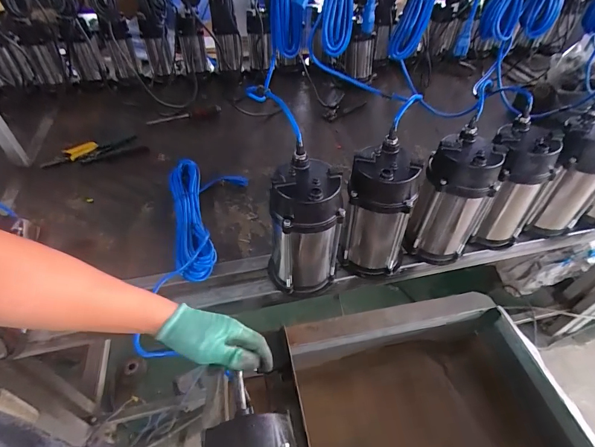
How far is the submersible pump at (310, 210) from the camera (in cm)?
64.4
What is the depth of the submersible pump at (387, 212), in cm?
66.3
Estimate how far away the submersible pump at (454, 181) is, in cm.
69.8
